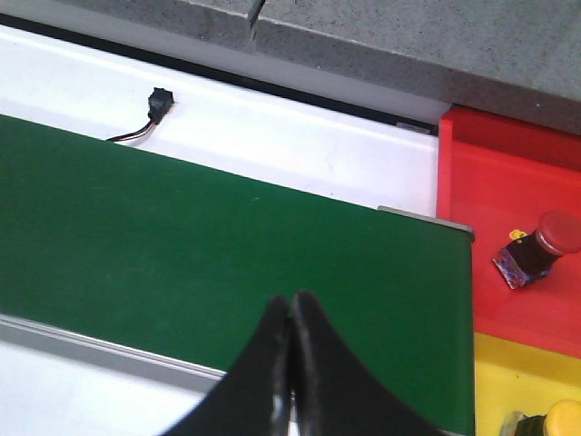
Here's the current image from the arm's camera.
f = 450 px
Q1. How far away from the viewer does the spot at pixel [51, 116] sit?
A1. 17.8in

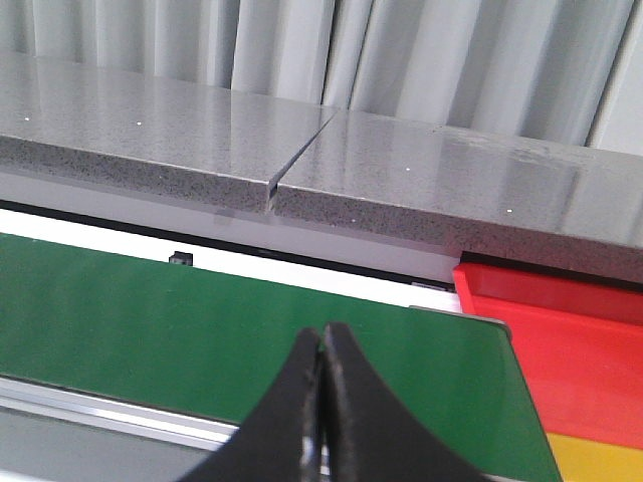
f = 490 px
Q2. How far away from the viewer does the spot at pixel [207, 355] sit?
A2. 11.9in

